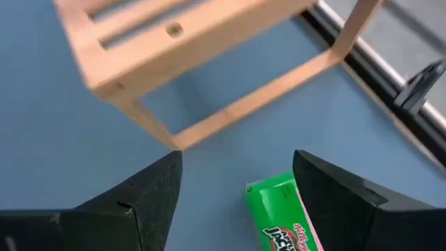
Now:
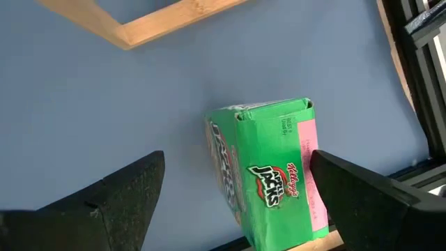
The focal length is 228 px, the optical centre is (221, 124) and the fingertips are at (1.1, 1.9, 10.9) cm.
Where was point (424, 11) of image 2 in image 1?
[403, 89]
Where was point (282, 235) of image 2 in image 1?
out of view
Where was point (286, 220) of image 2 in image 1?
out of view
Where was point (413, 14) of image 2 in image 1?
[397, 93]
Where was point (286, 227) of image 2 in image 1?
out of view
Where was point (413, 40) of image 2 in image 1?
[406, 110]
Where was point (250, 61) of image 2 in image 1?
[277, 147]
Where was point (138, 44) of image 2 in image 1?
[185, 147]
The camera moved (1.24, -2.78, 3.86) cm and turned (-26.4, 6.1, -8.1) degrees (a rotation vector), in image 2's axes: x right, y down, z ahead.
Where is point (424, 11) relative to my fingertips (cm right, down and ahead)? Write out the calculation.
Same point in image 1: (403, 89)
Lens distortion: small, but the parallax is too slight for a reliable depth
Estimated depth: about 21.1 cm
Right of the camera: about 19.0 cm
Down from the camera: about -10.6 cm
From the fingertips = (right, down, depth) - fingertips = (19.0, -10.6, 21.1) - (1.1, 1.9, 10.9) = (17.9, -12.5, 10.2) cm
Between the fingers? no
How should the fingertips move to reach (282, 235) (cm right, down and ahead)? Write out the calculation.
Same point in image 1: out of view, so can't triangulate
Estimated depth: about 11.0 cm
Right of the camera = (x - centre x) * depth / focal length = (282 - 221) * 11.0 / 228 = 2.9 cm
Down from the camera = (y - centre y) * depth / focal length = (235 - 124) * 11.0 / 228 = 5.4 cm
From the fingertips = (right, down, depth) - fingertips = (2.9, 5.4, 11.0) - (1.1, 1.9, 10.9) = (1.8, 3.5, 0.1) cm
Between the fingers? no
